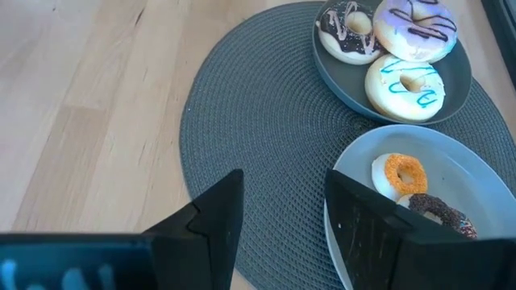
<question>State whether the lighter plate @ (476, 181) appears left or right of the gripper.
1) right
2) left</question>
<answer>1</answer>
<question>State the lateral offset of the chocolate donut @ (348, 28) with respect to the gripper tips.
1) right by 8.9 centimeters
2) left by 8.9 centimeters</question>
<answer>1</answer>
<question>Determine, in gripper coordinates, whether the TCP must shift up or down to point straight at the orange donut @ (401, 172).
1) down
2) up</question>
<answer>1</answer>
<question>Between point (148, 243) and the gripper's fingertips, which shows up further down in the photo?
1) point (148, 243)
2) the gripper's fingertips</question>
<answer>1</answer>
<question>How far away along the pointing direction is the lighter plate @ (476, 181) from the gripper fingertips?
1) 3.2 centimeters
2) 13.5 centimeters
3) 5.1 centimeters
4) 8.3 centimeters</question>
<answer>2</answer>
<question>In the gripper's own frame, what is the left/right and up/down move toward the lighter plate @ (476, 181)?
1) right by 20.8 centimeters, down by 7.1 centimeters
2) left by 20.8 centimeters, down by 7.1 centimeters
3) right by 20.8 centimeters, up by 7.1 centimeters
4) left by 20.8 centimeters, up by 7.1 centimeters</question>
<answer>1</answer>
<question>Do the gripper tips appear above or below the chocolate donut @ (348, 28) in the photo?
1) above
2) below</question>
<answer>2</answer>
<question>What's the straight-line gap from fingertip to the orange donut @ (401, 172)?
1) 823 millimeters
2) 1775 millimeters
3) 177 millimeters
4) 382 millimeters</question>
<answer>3</answer>
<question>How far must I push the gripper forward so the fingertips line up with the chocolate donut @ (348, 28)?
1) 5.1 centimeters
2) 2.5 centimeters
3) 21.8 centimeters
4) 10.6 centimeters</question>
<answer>3</answer>
